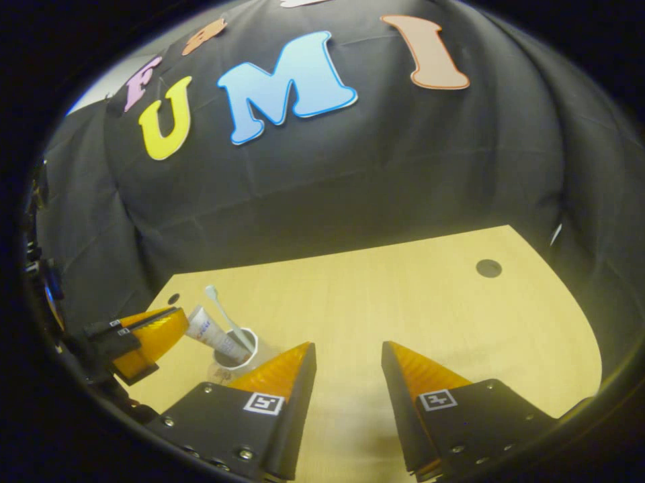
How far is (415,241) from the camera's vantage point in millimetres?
534

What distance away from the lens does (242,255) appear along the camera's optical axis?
0.723 meters

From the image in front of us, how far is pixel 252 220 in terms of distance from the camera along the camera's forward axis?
631 millimetres

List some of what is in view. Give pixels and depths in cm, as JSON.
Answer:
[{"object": "cup", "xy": [237, 356], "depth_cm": 25.5}, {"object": "toothbrush", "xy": [212, 294], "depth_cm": 25.4}]

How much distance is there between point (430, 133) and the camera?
1.269ft

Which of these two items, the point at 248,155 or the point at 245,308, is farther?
the point at 248,155

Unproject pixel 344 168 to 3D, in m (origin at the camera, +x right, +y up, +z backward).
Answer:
(0.047, 0.192, -0.480)

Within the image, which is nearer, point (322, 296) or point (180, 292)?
point (322, 296)

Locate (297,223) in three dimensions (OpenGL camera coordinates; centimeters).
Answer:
(-6.7, 5.8, -59.2)

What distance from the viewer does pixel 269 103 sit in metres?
0.439

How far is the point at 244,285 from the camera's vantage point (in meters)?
0.536

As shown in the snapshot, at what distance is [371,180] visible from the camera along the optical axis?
48.1 cm

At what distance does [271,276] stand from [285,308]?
0.141 metres

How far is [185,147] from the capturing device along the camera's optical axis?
0.551 meters

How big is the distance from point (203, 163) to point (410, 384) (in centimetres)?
73.5

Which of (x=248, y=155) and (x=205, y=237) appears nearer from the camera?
(x=248, y=155)

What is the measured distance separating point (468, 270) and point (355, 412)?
1.161 feet

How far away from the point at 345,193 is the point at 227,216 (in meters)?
0.379
